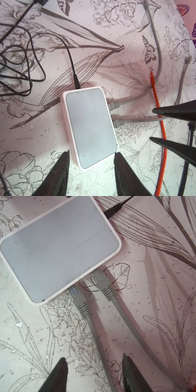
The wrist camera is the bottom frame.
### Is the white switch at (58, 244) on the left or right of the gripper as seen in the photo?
left

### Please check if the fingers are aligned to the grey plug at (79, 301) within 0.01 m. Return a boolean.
false

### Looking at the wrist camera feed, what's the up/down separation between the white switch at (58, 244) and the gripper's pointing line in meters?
up by 0.065 m

